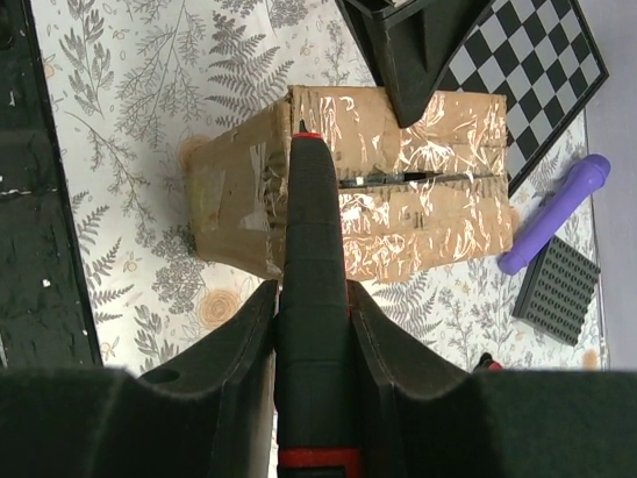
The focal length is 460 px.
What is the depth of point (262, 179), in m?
0.264
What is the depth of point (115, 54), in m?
0.390
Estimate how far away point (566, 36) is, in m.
0.631
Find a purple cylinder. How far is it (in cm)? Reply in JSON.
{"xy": [588, 173], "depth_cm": 63.7}
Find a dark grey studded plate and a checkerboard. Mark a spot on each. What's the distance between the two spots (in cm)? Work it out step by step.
Dark grey studded plate: pixel (560, 280), depth ≈ 64.2 cm
Checkerboard: pixel (529, 50), depth ≈ 59.5 cm
Difference in the image plane ≈ 31.5 cm
Depth difference = 64.2 − 59.5 = 4.7 cm
Distance = √(difference in the image plane² + depth difference²) = √(31.5² + 4.7²) = 31.8 cm
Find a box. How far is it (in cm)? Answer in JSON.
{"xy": [423, 185], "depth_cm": 27.3}
